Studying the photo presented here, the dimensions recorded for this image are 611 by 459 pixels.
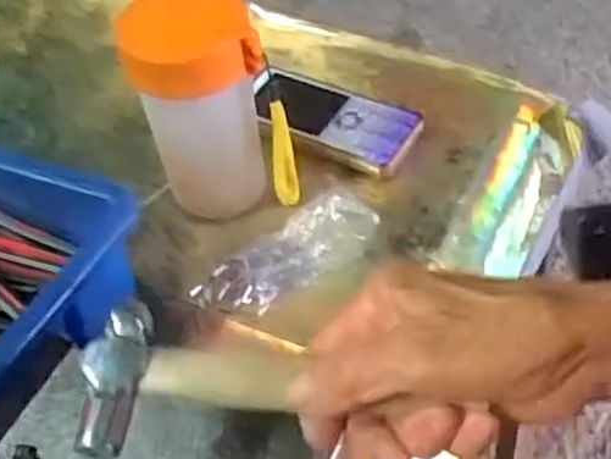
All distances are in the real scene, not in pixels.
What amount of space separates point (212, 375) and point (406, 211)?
23.3cm

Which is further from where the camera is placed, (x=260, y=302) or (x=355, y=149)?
(x=355, y=149)

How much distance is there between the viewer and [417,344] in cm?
28.4

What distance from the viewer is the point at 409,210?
1.728 feet

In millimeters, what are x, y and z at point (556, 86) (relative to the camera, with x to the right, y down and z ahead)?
(436, -249, 1484)

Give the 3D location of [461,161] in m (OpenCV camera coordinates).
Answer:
(0.100, -0.043, 0.548)

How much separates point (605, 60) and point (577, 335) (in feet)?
4.275

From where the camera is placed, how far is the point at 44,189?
1.541ft

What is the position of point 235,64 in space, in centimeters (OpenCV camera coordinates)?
(-3.6, -8.6, 44.6)

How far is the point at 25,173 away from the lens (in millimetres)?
470

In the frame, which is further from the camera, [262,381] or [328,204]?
[328,204]

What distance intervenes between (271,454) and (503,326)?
13.1 centimetres

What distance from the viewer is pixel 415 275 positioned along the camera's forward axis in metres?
0.306

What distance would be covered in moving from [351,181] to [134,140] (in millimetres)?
152

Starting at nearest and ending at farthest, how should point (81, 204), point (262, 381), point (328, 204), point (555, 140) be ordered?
point (262, 381) → point (81, 204) → point (328, 204) → point (555, 140)

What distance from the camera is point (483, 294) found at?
0.950 ft

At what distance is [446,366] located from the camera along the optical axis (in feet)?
0.923

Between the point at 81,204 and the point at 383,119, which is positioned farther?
the point at 383,119

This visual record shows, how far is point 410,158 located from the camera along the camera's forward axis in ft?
1.807

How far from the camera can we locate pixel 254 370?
0.323 metres

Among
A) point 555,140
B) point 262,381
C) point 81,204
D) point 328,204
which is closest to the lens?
point 262,381

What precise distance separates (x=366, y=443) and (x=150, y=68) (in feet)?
0.741

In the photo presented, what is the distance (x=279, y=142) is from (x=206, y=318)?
4.29 inches
